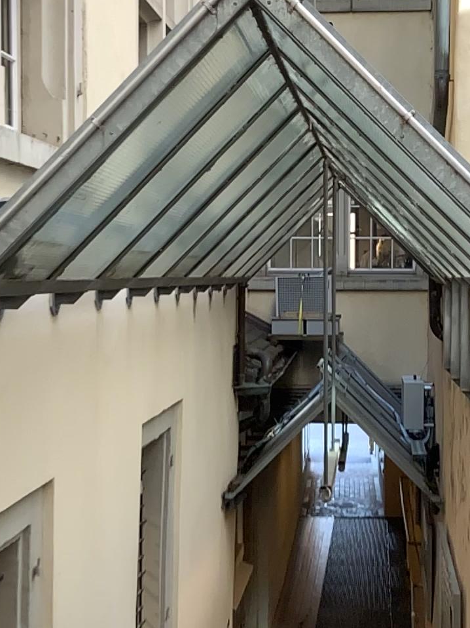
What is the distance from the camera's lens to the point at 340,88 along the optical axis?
9.57 feet

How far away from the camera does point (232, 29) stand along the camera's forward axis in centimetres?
305

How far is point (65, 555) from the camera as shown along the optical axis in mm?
4583

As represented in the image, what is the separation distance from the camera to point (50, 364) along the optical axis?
417 centimetres

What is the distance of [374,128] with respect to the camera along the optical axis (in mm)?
2927

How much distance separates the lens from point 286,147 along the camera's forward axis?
14.4 ft

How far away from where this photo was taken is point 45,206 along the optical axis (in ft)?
9.78

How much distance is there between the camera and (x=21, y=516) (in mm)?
3764

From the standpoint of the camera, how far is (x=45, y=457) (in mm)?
4140
